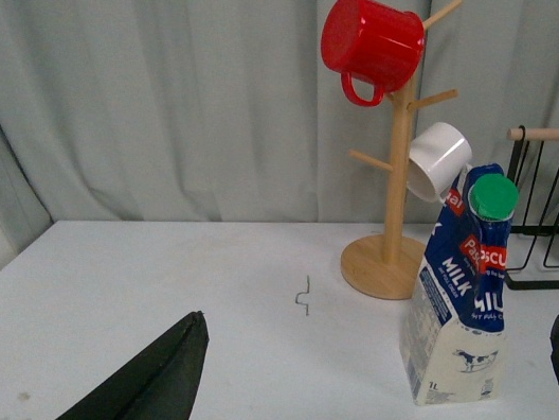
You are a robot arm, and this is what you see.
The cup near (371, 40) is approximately 0.090 metres in width.
